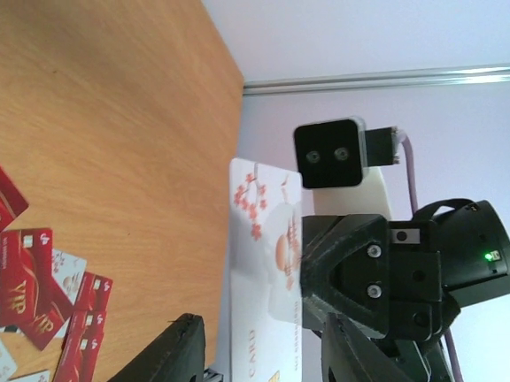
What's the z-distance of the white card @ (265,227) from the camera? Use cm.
It's 11.0 centimeters away.
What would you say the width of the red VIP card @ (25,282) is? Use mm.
My estimate is 49 millimeters.
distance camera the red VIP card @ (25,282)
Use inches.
Roughly 12.7 inches from the viewpoint.
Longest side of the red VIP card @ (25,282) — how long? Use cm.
Somewhere around 8.7 centimeters.
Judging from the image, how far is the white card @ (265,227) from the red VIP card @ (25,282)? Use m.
It comes to 0.315 meters.
